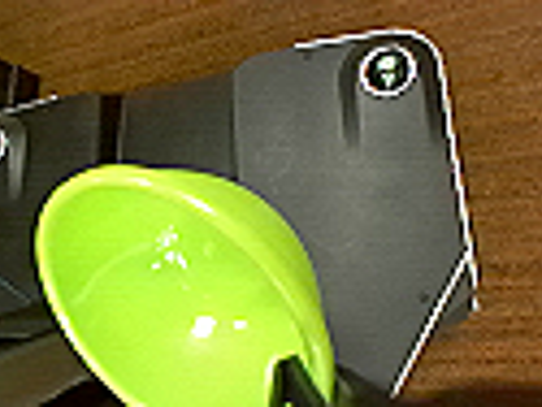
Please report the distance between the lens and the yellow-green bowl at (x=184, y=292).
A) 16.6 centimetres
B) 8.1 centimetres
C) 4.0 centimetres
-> A
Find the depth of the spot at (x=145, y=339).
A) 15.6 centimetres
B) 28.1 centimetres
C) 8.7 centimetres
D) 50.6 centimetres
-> A
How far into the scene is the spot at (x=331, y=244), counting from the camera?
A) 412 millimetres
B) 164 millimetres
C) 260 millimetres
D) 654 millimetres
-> A
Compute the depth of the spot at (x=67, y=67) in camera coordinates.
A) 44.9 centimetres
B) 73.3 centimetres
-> B
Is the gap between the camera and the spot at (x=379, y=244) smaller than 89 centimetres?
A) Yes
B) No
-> A
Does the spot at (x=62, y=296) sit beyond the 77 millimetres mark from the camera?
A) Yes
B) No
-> A
